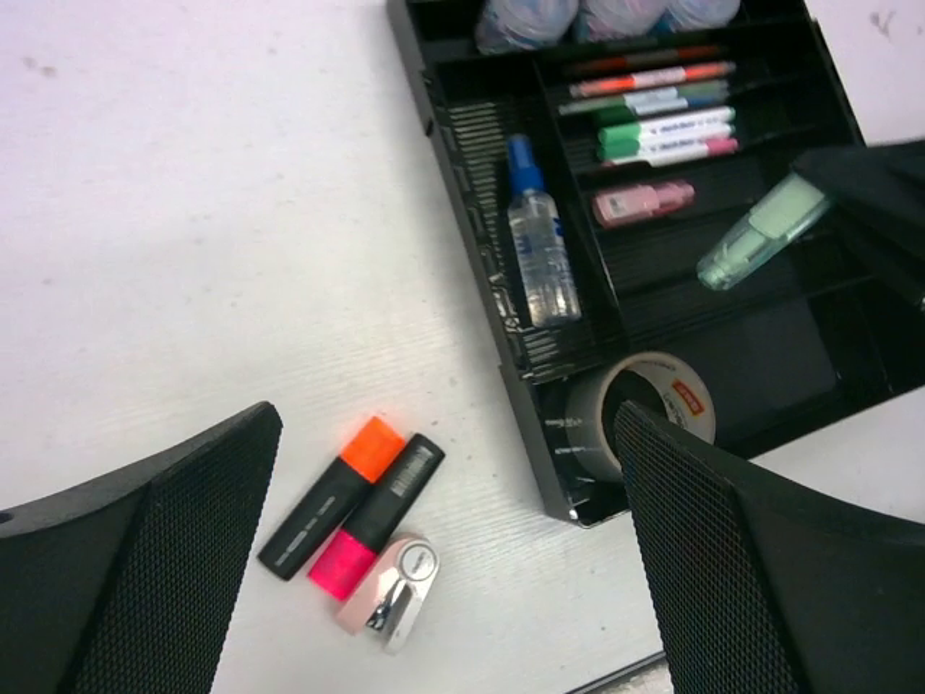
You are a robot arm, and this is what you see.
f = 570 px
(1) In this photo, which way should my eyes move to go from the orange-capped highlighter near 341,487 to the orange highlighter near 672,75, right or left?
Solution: Right
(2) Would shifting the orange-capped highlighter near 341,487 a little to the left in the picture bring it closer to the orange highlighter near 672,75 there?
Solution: No
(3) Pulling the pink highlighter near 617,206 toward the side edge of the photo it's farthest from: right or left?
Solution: Left
